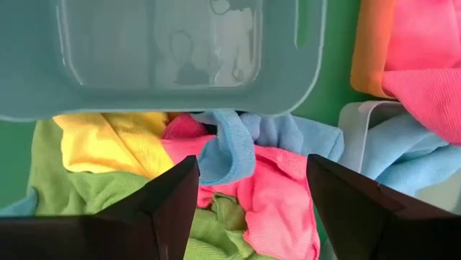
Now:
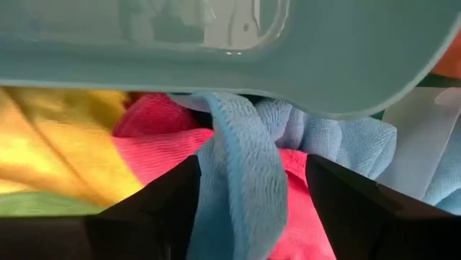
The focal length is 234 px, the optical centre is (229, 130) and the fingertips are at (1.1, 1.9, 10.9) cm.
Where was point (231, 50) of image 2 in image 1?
[227, 87]
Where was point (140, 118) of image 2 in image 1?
[174, 130]
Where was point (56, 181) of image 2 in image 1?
[128, 167]
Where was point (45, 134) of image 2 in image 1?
[124, 140]
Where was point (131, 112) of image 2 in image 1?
[169, 127]
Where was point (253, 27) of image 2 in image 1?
[240, 74]
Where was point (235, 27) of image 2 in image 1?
[229, 75]
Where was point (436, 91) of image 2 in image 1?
[359, 104]
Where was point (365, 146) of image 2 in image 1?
[322, 143]
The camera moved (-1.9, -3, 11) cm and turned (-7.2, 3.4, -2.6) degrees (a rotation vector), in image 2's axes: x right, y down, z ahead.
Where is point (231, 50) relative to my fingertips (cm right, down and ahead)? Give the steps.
Same point in image 1: (227, 87)
Lens distortion: small
Corrected for the turn = (227, 87) rotated by (7.2, -3.4, 2.6) degrees = (215, 55)
Disparity in x = 215 - 231 = -16 px
Pixels from centre = 215 - 229 = -14 px
Depth = (focal length × move right - pixels from centre × move ahead) / disparity = (234 × (-1.9) - (-14) × 11) / (-16) = (-444.6 - (-154)) / (-16) = -290.6 / (-16) = 18.2 cm
Right of the camera = (x - centre x) × depth / focal length = (231 - 229) × 18.2 / 234 = 0.2 cm
Down from the camera = (y - centre y) × depth / focal length = (50 - 130) × 18.2 / 234 = -6.2 cm
From the fingertips = (right, down, depth) - fingertips = (0.2, -6.2, 18.2) - (1.1, 1.9, 10.9) = (-0.9, -8.1, 7.3) cm
Between the fingers? no
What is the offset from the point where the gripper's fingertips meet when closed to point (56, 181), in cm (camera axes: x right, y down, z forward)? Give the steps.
Same point in image 1: (128, 167)
Lens distortion: small
Corrected for the turn = (128, 167) rotated by (7.2, -3.4, 2.6) degrees = (111, 133)
Disparity in x = 111 - 56 = 55 px
Pixels from centre = 111 - 229 = -118 px
Depth = (focal length × move right - pixels from centre × move ahead) / disparity = (234 × (-1.9) - (-118) × 11) / 55 = (-444.6 - (-1298)) / 55 = 853.4 / 55 = 15.5 cm
Right of the camera = (x - centre x) × depth / focal length = (56 - 229) × 15.5 / 234 = -11.5 cm
Down from the camera = (y - centre y) × depth / focal length = (181 - 130) × 15.5 / 234 = 3.4 cm
From the fingertips = (right, down, depth) - fingertips = (-11.5, 3.4, 15.5) - (1.1, 1.9, 10.9) = (-12.6, 1.5, 4.6) cm
Between the fingers? no
